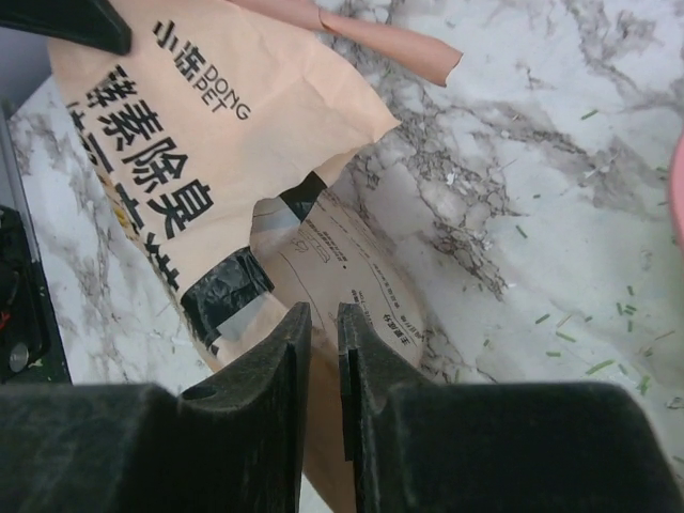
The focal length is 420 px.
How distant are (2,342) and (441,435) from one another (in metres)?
0.573

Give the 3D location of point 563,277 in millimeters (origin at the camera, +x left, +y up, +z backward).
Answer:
(-134, -12, -256)

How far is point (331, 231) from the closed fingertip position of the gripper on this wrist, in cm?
5.9

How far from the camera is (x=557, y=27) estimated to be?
28.9 centimetres

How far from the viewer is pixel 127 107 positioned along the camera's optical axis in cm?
18.7

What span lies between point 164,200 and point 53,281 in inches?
15.01

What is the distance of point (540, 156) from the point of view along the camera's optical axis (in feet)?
0.905

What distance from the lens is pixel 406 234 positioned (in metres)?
0.302

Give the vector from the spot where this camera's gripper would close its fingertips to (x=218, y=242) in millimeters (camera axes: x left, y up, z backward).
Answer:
(39, 24, -4)

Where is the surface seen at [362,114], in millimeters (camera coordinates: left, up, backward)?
(-7, 56, -164)

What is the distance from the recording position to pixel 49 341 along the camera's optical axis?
43.7cm

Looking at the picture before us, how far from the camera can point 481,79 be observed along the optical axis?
0.996ft

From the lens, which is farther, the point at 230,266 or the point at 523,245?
the point at 523,245

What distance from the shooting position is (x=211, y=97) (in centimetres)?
18.3

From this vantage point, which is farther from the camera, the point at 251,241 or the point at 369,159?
the point at 369,159

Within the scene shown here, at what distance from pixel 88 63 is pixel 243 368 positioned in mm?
189

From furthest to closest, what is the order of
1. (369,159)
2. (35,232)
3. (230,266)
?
(35,232)
(369,159)
(230,266)

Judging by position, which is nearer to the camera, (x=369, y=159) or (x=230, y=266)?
(x=230, y=266)

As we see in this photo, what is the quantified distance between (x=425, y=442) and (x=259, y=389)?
0.050 meters

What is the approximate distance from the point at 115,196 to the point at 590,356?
26.1 centimetres

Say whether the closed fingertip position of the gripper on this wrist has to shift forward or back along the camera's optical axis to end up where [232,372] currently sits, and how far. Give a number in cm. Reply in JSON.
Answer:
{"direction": "back", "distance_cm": 6.2}

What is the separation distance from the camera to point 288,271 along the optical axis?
17.2cm

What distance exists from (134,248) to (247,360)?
1.215ft

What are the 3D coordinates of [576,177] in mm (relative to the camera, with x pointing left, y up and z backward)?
(-147, 51, -265)

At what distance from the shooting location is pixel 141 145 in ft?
0.585

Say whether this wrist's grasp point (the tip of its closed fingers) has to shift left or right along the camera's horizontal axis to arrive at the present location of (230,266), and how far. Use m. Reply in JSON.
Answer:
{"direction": "left", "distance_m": 0.033}

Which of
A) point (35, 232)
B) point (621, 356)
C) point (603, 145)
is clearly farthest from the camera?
point (35, 232)
